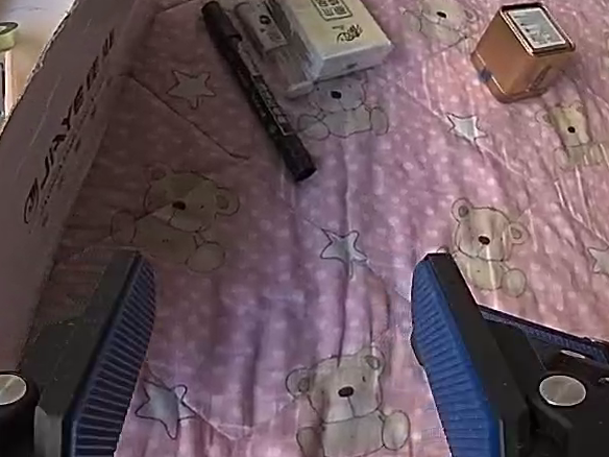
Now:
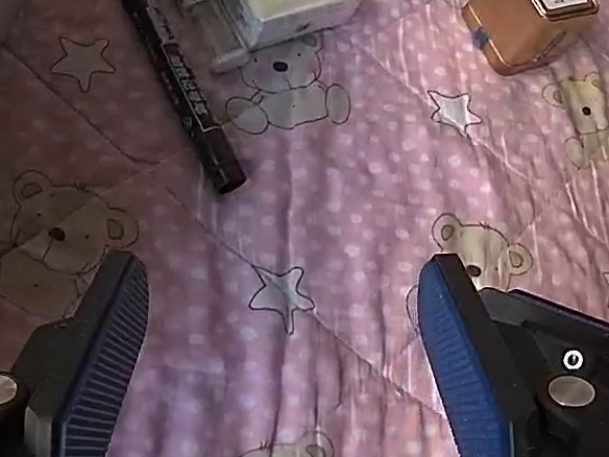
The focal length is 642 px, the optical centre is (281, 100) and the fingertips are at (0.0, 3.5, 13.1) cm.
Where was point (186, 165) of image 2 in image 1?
[271, 160]
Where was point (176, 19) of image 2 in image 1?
[258, 58]
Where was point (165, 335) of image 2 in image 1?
[262, 274]
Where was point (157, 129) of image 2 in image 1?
[248, 135]
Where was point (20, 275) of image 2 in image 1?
[152, 234]
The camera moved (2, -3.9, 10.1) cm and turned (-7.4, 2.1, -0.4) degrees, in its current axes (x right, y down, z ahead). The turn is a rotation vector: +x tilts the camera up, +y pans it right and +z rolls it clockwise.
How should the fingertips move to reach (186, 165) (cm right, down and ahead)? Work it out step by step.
Same point in image 1: (271, 160)
Lens distortion: small
Without the rotation = (271, 160) rotated by (7.4, -2.1, 0.4) degrees = (247, 77)
Disparity in y = 77 - 165 = -88 px
Pixels from centre = 77 - 100 = -23 px
Depth = (focal length * move down - pixels from centre * move ahead) / disparity = (642 * (-3.9) - (-23) * 10.1) / (-88) = (-2503.8 - (-232.3)) / (-88) = -2271.5 / (-88) = 25.8 cm
Right of the camera = (x - centre x) * depth / focal length = (186 - 281) * 25.8 / 642 = -3.8 cm
Down from the camera = (y - centre y) * depth / focal length = (165 - 100) * 25.8 / 642 = 2.6 cm
Offset = (right, down, depth) - fingertips = (-3.8, 2.6, 25.8) - (0.0, 3.5, 13.1) = (-3.8, -0.9, 12.7) cm
Is that point where the fingertips would close? no
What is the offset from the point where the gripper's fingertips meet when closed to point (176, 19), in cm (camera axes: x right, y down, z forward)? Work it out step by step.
Same point in image 1: (258, 58)
Lens distortion: small
Without the rotation = (258, 58) rotated by (7.4, -2.1, 0.4) degrees = (234, -27)
Disparity in x = 234 - 176 = 58 px
Pixels from centre = 234 - 281 = -47 px
Depth = (focal length * move right - pixels from centre * move ahead) / disparity = (642 * 2 - (-47) * 10.1) / 58 = (1284 - (-474.7)) / 58 = 1758.7 / 58 = 30.3 cm
Right of the camera = (x - centre x) * depth / focal length = (176 - 281) * 30.3 / 642 = -5.0 cm
Down from the camera = (y - centre y) * depth / focal length = (19 - 100) * 30.3 / 642 = -3.8 cm
Offset = (right, down, depth) - fingertips = (-5.0, -3.8, 30.3) - (0.0, 3.5, 13.1) = (-5.0, -7.3, 17.2) cm
Is that point where the fingertips would close? no
